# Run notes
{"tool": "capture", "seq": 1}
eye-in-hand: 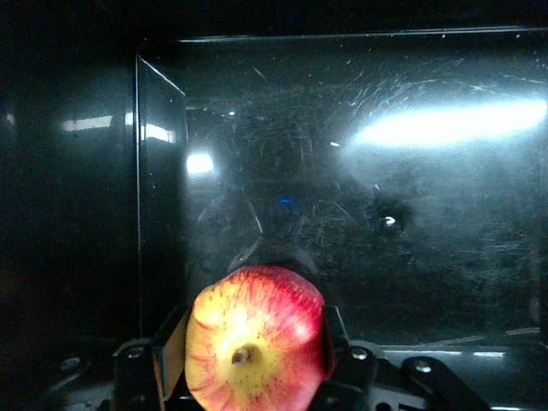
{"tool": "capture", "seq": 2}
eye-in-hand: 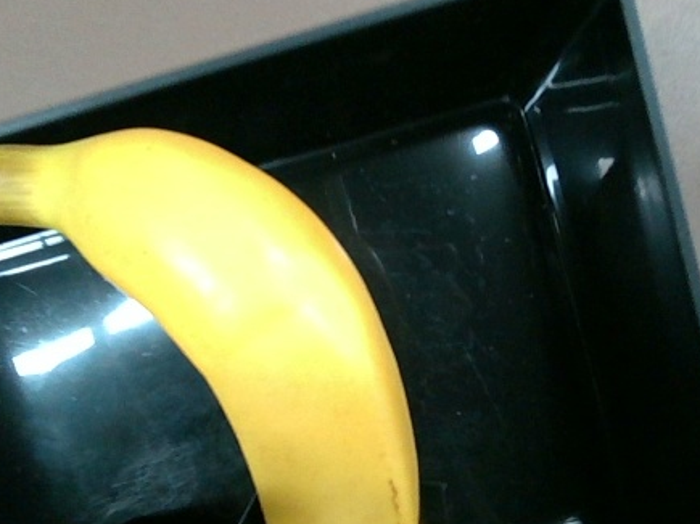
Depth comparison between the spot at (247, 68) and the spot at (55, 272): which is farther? the spot at (55, 272)
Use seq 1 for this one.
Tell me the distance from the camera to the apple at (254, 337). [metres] 0.13 m
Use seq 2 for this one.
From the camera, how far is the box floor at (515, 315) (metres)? 0.26 m
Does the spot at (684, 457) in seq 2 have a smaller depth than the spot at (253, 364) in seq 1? no
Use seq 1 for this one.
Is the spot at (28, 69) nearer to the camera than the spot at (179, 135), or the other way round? the spot at (28, 69)
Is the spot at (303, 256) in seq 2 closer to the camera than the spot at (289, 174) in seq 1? yes
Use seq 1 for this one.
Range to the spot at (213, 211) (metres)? 0.20 m
